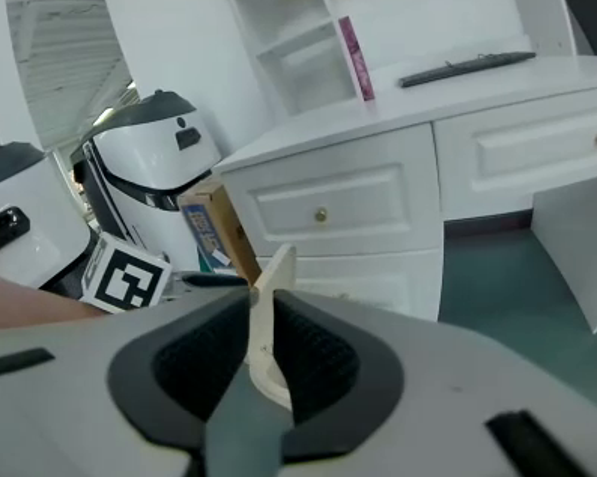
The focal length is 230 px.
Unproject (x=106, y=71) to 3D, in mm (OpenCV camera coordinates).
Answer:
(-3365, -2750, 2330)

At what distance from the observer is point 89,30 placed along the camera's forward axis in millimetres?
1202

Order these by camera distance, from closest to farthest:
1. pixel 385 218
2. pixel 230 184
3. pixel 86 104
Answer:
pixel 385 218
pixel 230 184
pixel 86 104

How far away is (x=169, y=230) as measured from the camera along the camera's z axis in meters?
0.845

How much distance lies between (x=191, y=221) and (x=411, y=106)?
656 millimetres

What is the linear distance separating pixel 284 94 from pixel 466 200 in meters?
0.698

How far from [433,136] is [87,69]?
4570 millimetres

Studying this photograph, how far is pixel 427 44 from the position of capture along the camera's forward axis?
59.3 centimetres

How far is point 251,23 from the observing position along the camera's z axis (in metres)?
0.526

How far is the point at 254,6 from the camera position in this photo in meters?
0.553

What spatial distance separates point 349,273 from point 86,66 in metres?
4.448

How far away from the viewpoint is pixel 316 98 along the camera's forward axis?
0.841 m

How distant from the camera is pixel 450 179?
317mm

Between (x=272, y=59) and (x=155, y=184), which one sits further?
(x=155, y=184)

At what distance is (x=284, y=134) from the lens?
1.541 feet

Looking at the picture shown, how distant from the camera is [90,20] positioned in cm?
106.5

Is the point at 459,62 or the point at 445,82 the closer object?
the point at 445,82

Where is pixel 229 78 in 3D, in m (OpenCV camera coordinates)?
(-0.337, -0.796, 0.910)

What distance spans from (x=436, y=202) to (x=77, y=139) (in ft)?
23.370

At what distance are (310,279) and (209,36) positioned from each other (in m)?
1.207

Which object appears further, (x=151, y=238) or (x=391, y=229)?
(x=151, y=238)

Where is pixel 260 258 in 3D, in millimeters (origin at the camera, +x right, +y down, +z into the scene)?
(-90, 49, 555)

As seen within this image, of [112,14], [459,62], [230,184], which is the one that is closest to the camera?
[230,184]
